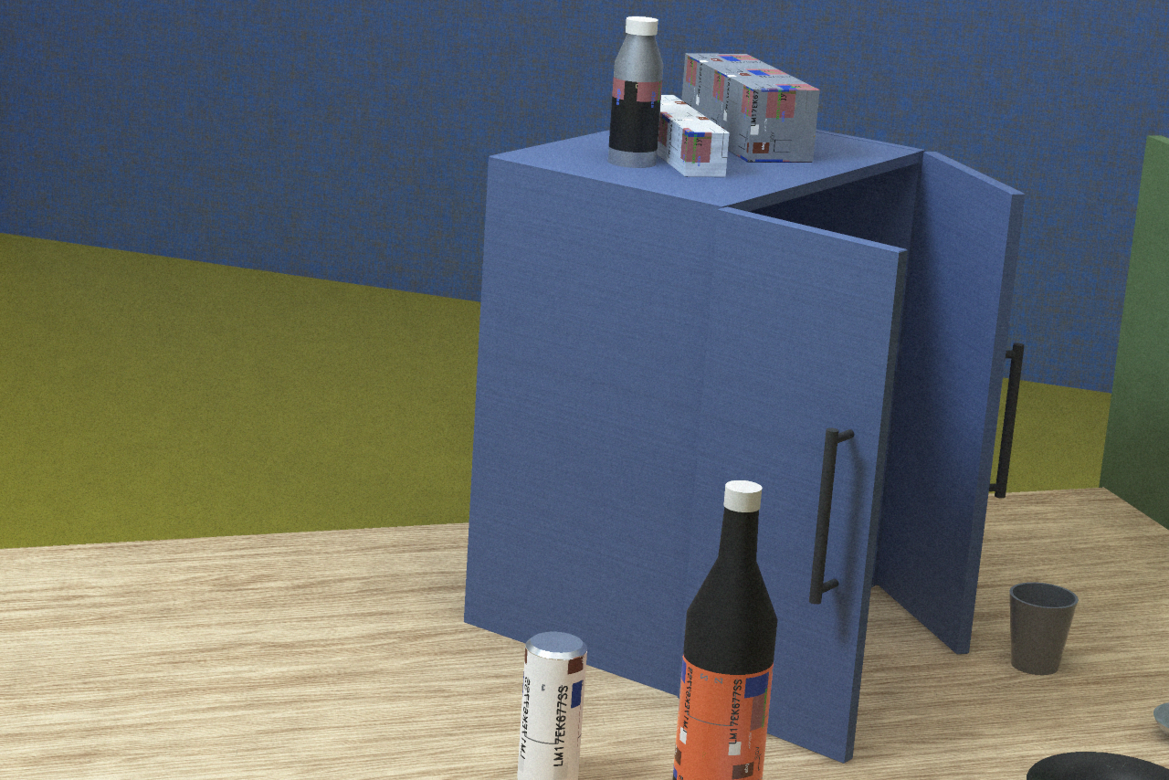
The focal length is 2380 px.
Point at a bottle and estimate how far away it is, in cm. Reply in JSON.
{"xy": [728, 656], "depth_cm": 194.8}
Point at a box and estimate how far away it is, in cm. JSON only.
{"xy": [753, 106], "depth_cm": 229.9}
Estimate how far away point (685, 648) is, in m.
1.98
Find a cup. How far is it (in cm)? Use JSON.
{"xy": [1039, 626], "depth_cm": 234.6}
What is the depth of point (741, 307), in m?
2.12
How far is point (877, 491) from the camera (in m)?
2.07
